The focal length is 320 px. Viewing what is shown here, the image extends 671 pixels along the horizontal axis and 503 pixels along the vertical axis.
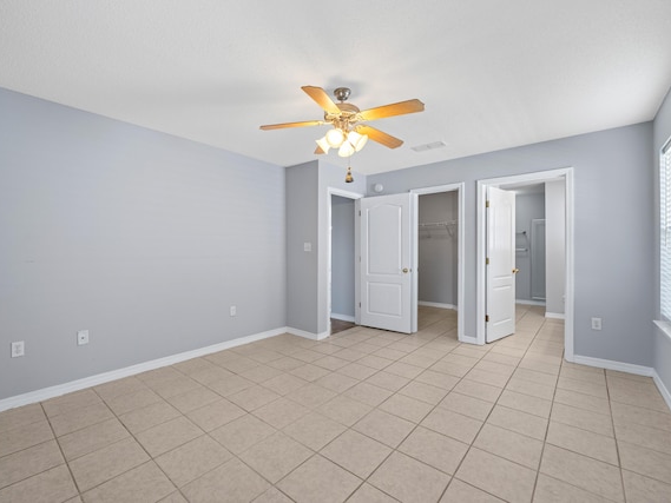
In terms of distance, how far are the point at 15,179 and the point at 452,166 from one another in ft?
14.7

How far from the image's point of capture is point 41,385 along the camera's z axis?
8.23ft

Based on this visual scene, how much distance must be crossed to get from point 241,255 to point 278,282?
29.1 inches

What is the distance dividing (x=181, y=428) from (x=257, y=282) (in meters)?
2.24

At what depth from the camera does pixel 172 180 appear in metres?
3.37

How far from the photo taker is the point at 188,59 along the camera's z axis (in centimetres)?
200

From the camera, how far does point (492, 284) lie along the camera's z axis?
415 cm

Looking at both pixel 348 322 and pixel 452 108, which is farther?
pixel 348 322

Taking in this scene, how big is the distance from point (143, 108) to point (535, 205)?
7092 millimetres

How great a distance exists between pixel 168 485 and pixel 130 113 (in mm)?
2881

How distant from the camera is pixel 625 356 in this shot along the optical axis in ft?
10.6

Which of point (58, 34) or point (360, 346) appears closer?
point (58, 34)

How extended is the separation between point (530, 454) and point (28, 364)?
3623 millimetres

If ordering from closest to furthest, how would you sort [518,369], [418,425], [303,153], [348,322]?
1. [418,425]
2. [518,369]
3. [303,153]
4. [348,322]

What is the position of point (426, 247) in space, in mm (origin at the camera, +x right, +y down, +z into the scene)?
(1952, -77, 7041)

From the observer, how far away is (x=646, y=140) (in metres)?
3.12

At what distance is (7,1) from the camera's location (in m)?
1.52

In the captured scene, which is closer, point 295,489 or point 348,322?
point 295,489

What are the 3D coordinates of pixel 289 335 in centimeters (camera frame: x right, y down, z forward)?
(-65, 117, 449)

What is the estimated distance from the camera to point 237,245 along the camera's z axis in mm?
4008

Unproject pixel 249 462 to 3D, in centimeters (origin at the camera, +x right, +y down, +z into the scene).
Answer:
(-50, 122, 184)

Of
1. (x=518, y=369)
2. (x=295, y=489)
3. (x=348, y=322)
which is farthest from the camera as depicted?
(x=348, y=322)

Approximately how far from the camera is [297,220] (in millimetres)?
4482
